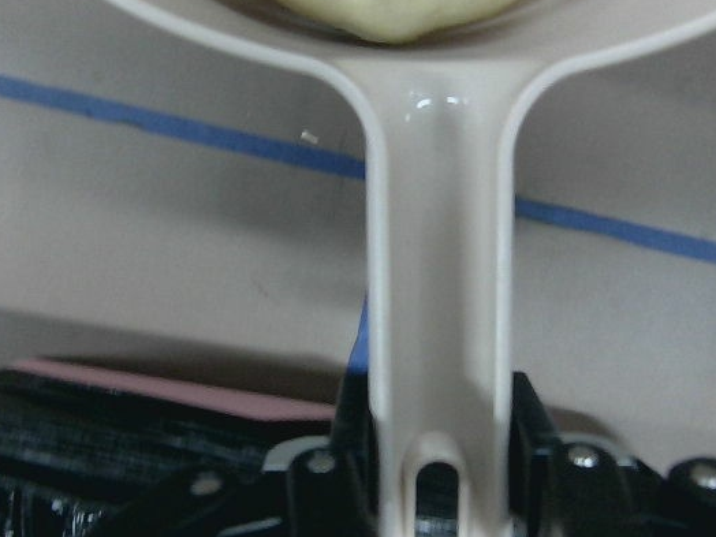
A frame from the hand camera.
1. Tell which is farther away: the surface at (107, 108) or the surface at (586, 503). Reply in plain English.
The surface at (107, 108) is farther.
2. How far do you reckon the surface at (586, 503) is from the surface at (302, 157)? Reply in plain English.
I get 9.0 in.
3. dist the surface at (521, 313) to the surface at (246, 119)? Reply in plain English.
6.2 in
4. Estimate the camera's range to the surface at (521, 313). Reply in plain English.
It's 11.7 in away.
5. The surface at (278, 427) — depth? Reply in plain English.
That's 10.2 in.
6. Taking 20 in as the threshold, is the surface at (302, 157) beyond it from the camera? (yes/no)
No.
